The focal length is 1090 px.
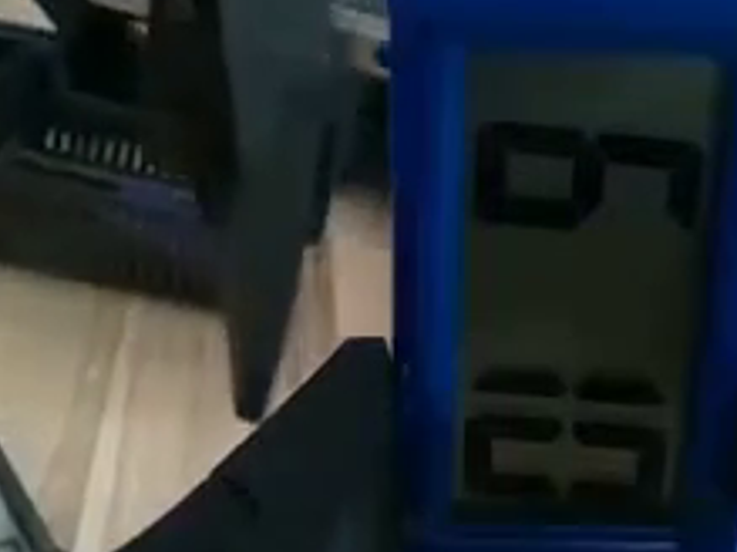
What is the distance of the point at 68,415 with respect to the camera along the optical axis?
41.1 centimetres

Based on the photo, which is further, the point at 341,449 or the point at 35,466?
the point at 35,466

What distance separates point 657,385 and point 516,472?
0.051ft

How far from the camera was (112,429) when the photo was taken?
41.1 cm

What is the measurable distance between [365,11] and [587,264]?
0.370 feet

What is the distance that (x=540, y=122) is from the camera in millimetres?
83

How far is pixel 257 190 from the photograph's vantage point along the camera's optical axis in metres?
0.155

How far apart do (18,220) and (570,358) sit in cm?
39.1

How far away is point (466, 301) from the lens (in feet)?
0.304

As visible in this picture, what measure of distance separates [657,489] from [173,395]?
0.348m

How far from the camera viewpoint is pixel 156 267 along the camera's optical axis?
1.510ft

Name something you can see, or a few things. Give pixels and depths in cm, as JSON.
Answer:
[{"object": "blue digital clock", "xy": [607, 270], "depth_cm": 8.9}]

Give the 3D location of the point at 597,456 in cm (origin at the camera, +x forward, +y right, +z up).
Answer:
(9.8, 2.1, -1.6)

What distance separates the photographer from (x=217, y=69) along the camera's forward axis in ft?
0.546

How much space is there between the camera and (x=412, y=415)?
0.097 m

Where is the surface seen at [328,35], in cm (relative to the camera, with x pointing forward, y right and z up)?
(16.8, -0.6, 3.7)

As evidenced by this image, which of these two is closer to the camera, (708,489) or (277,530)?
(277,530)

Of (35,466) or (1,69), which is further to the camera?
(1,69)
